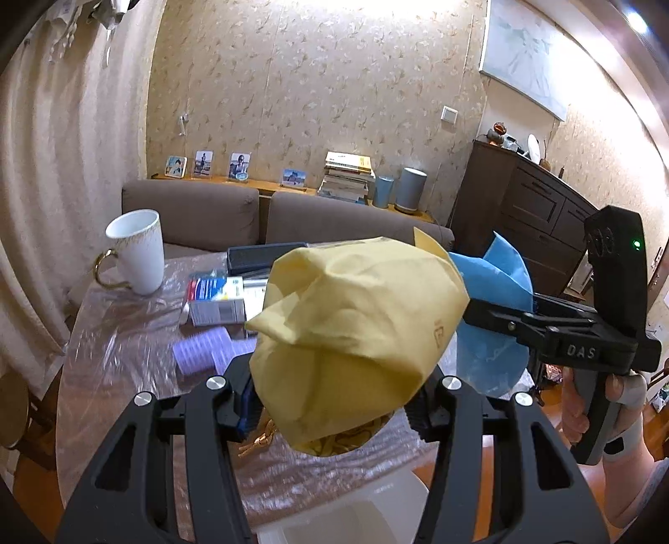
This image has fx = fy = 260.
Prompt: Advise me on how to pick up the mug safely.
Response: Grip it gently by its handle or around its body and keep it upright in case there is liquid inside.

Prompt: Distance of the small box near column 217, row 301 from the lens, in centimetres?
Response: 29.9 centimetres or so.

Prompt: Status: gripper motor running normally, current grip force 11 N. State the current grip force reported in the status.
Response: 11 N

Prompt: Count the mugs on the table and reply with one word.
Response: One

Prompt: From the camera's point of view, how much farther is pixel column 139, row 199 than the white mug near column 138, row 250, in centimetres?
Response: Looks like 88.2 centimetres.

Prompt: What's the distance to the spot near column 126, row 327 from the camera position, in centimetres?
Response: About 27.0 centimetres from the camera.

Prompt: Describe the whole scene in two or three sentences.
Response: A black gripper holds a crumpled yellow item above a table covered in clear plastic, with a mug, a small box and purple ridged plastic items on it. Another black gripper, held by a person on the right, has a blue item in its jaws. Behind them are a grey sofa, a shelf with photos and books, patterned wallpaper and a dark chest of drawers.

